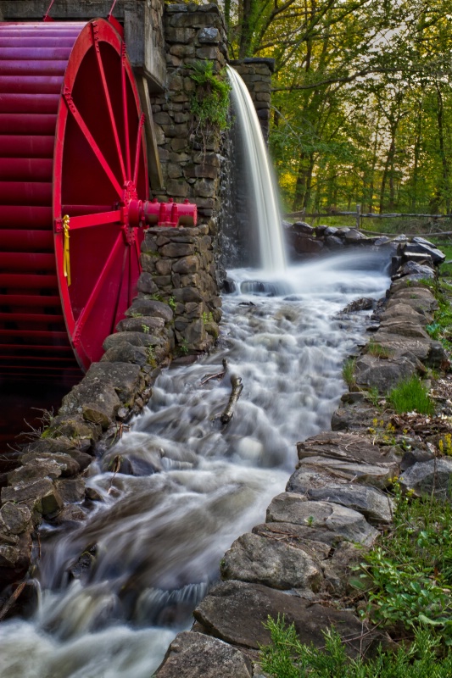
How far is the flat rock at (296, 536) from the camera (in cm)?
226.8
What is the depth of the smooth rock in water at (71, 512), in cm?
312.3
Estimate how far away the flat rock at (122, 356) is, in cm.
469.1
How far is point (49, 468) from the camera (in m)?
3.32
